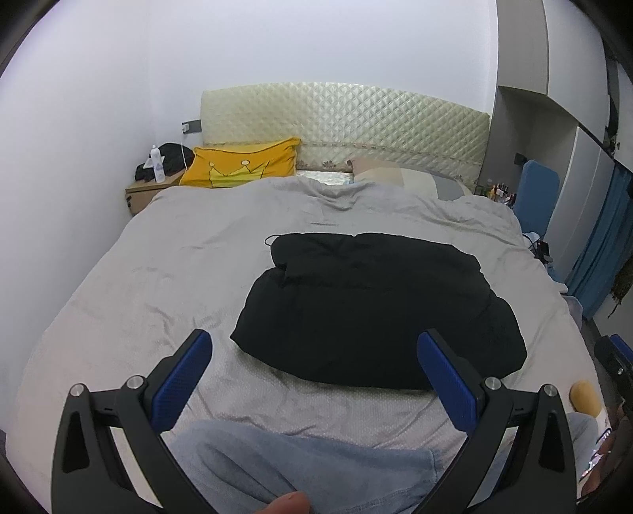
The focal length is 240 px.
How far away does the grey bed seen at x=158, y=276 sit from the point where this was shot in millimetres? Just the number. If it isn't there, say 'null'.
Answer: 568
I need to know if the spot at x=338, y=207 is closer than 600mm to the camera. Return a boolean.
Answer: False
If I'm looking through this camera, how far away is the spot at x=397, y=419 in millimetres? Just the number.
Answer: 332
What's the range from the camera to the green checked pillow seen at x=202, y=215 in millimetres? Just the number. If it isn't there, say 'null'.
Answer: null
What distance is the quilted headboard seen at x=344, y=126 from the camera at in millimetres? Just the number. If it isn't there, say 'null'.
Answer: 1150
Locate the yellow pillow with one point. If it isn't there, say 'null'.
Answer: x=241, y=166
